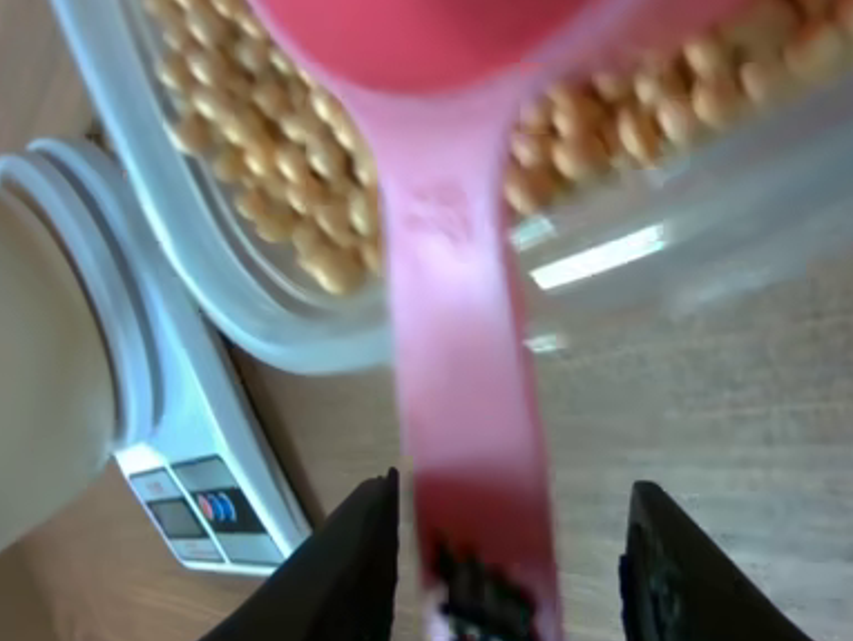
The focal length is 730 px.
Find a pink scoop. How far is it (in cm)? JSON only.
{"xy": [434, 27], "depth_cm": 7.7}
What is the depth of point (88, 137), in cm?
34.0
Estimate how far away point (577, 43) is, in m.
0.066
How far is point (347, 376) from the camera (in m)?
0.247
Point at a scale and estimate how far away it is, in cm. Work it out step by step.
Location: (195, 454)
Endpoints: (41, 140), (252, 574)
Apparent size = sqrt((252 - 41)^2 + (574 - 140)^2) = 483 px
Actual size: about 21.2 cm
Depth = focal length * actual size / apparent size = 730 * 21.2 / 483 = 32.0 cm
